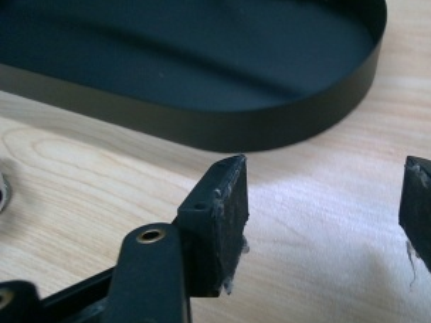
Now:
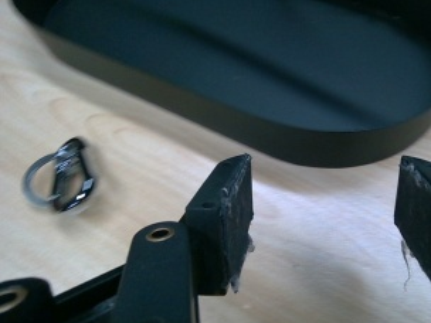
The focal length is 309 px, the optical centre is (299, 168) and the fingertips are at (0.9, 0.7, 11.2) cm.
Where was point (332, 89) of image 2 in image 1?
[262, 74]
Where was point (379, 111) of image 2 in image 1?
[310, 89]
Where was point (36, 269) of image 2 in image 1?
out of view
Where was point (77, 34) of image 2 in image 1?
out of view
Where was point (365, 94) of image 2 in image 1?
[295, 74]
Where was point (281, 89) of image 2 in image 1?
[209, 81]
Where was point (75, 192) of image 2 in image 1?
out of view
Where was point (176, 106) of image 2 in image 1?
[94, 110]
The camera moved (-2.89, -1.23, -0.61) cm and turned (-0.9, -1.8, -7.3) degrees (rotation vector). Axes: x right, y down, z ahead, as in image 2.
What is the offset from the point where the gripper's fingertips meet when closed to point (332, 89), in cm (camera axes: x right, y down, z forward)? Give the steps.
In image 1: (262, 74)
Lens distortion: small
With the camera's turn undone = (262, 74) rotated by (0.9, 1.8, 7.3) degrees = (284, 66)
Disparity in x = 284 - 332 = -48 px
Pixels from centre = 284 - 299 = -15 px
Depth = (focal length * move right - pixels from centre * move ahead) / disparity = (309 * (-2.89) - (-15) * (-0.61)) / (-48) = (-893.01 - 9.15) / (-48) = -902.16 / (-48) = 18.8 cm
Right of the camera = (x - centre x) * depth / focal length = (332 - 299) * 18.8 / 309 = 2.0 cm
Down from the camera = (y - centre y) * depth / focal length = (89 - 168) * 18.8 / 309 = -4.8 cm
Offset = (right, down, depth) - fingertips = (2.0, -4.8, 18.8) - (0.9, 0.7, 11.2) = (1.1, -5.5, 7.6) cm
Between the fingers? no
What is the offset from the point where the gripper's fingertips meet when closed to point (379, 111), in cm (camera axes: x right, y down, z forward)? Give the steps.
In image 1: (310, 89)
Lens distortion: small
With the camera's turn undone = (310, 89) rotated by (0.9, 1.8, 7.3) degrees = (330, 86)
Disparity in x = 330 - 379 = -49 px
Pixels from centre = 330 - 299 = 31 px
Depth = (focal length * move right - pixels from centre * move ahead) / disparity = (309 * (-2.89) - 31 * (-0.61)) / (-49) = (-893.01 - (-18.91)) / (-49) = -874.1 / (-49) = 17.8 cm
Right of the camera = (x - centre x) * depth / focal length = (379 - 299) * 17.8 / 309 = 4.6 cm
Down from the camera = (y - centre y) * depth / focal length = (111 - 168) * 17.8 / 309 = -3.3 cm
Offset = (right, down, depth) - fingertips = (4.6, -3.3, 17.8) - (0.9, 0.7, 11.2) = (3.7, -4.0, 6.6) cm
Between the fingers? no
